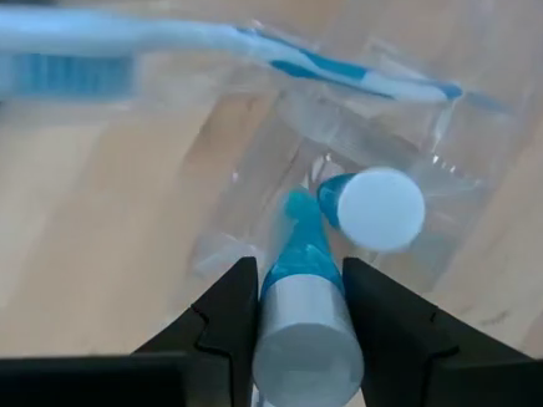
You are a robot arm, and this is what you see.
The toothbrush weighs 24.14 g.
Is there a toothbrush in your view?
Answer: Yes, there is
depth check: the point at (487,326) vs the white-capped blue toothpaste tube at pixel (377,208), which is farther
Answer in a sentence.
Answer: Between the point at (487,326) and the white-capped blue toothpaste tube at pixel (377,208), the more distant from the lens is the point at (487,326).
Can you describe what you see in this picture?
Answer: Black gripper fingers hold a small blue tube with a white cap above a clear plastic bag, with a similar white-capped tube and a blue and white toothbrush nearby on a light wood-coloured surface.
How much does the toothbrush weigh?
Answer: 24.14 g
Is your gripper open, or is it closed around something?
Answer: Closed around something
